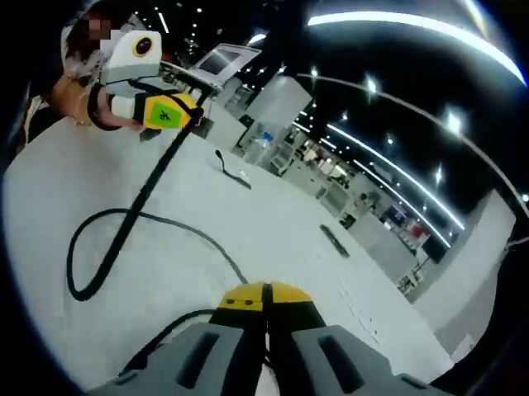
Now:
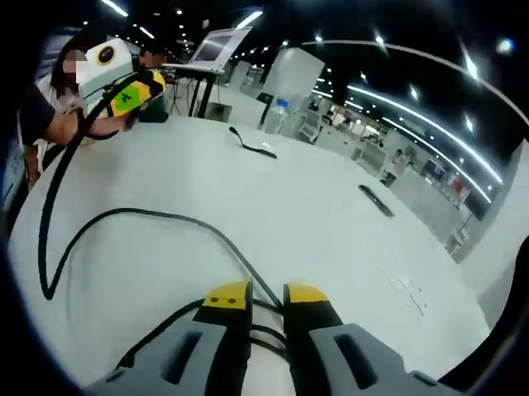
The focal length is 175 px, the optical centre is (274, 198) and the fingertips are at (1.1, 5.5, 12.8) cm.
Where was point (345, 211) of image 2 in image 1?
[307, 246]
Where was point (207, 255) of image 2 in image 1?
[203, 268]
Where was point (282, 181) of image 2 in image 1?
[254, 212]
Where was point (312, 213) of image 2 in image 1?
[279, 244]
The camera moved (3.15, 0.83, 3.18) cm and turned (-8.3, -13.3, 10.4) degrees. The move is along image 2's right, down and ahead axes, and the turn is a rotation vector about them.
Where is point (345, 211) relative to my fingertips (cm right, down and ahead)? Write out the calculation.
Match in image 1: (307, 246)
Lens distortion: too large to triangulate
Depth by eye ≈ 33.7 cm
Right of the camera ≈ 14.5 cm
Down from the camera ≈ 2.7 cm
Offset = (right, down, depth) - fingertips = (14.5, 2.7, 33.7) - (1.1, 5.5, 12.8) = (13.4, -2.8, 20.9) cm
Between the fingers? no
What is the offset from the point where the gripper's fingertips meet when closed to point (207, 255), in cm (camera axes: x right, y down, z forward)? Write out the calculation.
Match in image 1: (203, 268)
Lens distortion: too large to triangulate
Depth by eye ≈ 15.2 cm
Right of the camera ≈ -6.3 cm
Down from the camera ≈ 5.4 cm
Offset = (right, down, depth) - fingertips = (-6.3, 5.4, 15.2) - (1.1, 5.5, 12.8) = (-7.4, -0.1, 2.4) cm
Between the fingers? no
